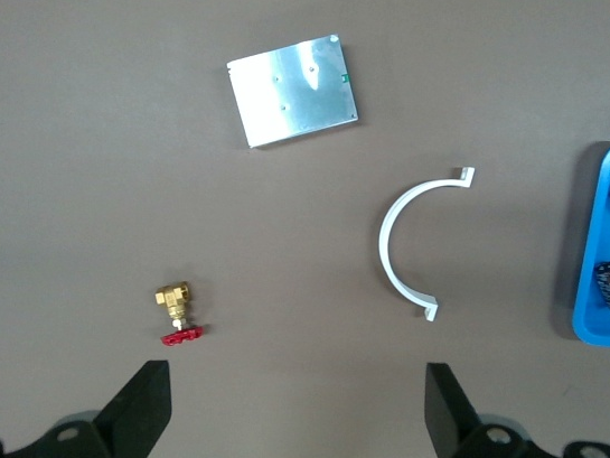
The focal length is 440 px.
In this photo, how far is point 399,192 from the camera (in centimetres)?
54.6

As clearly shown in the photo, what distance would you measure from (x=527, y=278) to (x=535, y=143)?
0.17 metres

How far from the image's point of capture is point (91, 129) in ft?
1.79

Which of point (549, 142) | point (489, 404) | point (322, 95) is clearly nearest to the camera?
point (322, 95)

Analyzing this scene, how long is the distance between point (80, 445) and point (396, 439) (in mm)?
583

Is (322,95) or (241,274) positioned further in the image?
(241,274)

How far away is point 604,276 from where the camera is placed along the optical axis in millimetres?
526

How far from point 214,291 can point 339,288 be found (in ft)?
0.54

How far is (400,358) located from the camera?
22.96 inches

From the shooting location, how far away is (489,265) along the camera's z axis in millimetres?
558

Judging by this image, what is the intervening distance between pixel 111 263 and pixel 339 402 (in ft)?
1.17

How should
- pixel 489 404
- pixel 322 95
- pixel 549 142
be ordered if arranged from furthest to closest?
1. pixel 489 404
2. pixel 549 142
3. pixel 322 95

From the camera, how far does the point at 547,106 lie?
523 mm

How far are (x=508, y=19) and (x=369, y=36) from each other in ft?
0.56

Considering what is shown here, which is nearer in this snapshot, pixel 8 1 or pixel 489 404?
pixel 8 1

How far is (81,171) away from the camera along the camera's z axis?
1.821 feet

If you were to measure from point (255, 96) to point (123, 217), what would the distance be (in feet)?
0.76

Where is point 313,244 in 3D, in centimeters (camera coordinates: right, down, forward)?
(1.2, 2.0, 56.1)

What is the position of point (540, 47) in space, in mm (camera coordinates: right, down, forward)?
(288, -222, 512)

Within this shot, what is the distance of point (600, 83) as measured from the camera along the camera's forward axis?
0.52 metres

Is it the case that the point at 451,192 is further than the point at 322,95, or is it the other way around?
the point at 451,192

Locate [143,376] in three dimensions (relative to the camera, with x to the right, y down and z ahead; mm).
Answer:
(-51, 47, 139)

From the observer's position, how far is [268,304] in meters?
0.58
